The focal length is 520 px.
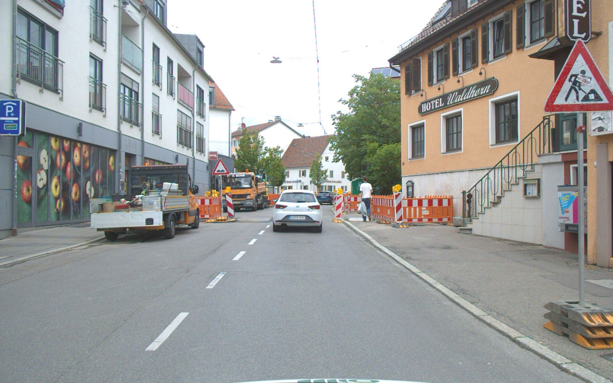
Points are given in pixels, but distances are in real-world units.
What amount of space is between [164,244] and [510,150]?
1134 cm

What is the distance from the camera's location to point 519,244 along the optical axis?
1338 cm

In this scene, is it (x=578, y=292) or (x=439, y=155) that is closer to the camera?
(x=578, y=292)

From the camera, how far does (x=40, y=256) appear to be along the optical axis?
1194 centimetres

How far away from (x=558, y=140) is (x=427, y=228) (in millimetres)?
6241

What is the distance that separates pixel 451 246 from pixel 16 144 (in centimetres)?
1318

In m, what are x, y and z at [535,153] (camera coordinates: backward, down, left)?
(-16.02, -1.03, -6.97)

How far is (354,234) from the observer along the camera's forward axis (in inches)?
693

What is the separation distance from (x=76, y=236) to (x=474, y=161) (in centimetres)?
1389

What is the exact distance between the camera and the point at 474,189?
62.1ft

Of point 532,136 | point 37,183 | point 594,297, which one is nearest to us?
point 594,297

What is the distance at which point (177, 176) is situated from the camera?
60.2 feet

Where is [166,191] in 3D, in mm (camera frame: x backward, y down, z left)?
(-17786, 100, 5002)

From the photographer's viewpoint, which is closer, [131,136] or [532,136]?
[532,136]

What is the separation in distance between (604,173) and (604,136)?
686 millimetres

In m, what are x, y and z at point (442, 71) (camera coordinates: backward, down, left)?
(-21.55, -4.67, -5.47)

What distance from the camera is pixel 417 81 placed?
2254 centimetres

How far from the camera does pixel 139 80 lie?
27126 mm

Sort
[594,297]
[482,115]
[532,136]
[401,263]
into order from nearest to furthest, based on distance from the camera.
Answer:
[594,297]
[401,263]
[532,136]
[482,115]

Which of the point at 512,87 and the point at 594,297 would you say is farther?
the point at 512,87

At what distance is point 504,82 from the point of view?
17.2m

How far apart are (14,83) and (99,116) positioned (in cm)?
635

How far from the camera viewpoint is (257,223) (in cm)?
2240
